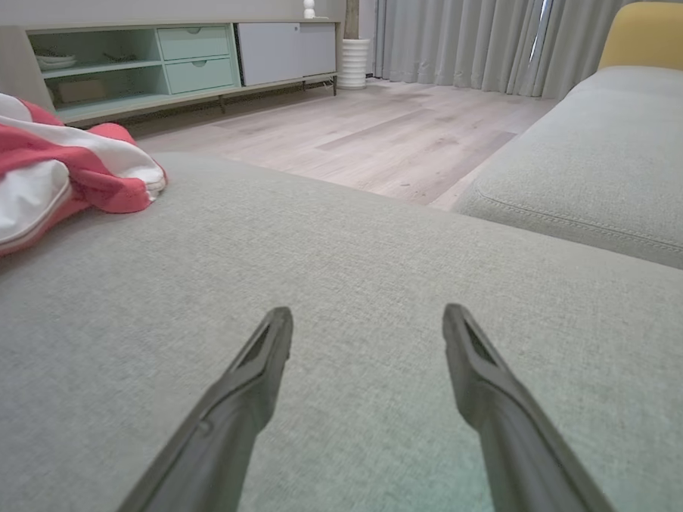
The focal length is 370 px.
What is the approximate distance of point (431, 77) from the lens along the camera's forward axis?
3.55 metres

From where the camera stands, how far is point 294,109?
2.54m

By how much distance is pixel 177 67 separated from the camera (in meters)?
1.95

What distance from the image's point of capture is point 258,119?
7.583ft

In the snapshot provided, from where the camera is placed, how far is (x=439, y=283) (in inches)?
8.85

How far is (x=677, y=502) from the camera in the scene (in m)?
0.11

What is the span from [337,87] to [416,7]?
1.05m

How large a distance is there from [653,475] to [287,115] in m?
2.50

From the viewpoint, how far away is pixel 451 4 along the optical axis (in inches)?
127.16

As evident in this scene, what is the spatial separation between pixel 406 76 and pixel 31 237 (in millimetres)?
3899

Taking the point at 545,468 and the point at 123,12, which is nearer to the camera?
the point at 545,468

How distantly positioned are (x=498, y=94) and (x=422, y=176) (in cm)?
223.2

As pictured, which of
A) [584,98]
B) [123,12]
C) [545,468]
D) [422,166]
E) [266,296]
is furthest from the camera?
[123,12]

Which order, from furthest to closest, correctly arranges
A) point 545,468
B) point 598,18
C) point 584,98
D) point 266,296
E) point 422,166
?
point 598,18
point 422,166
point 584,98
point 266,296
point 545,468

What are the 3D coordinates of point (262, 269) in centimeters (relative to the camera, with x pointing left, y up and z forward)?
(5.1, -0.9, 24.4)

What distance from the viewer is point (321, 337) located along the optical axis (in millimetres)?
188

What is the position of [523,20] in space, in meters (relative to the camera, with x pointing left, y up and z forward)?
(-1.444, 1.866, 2.979)

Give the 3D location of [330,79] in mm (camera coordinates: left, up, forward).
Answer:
(85, 1470, 3241)

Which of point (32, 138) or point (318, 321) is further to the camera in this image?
point (32, 138)

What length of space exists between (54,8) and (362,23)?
251.2 centimetres

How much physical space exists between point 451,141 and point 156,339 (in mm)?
1962

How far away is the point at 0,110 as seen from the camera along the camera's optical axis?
27.8cm

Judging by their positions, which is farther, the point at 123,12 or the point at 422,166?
the point at 123,12
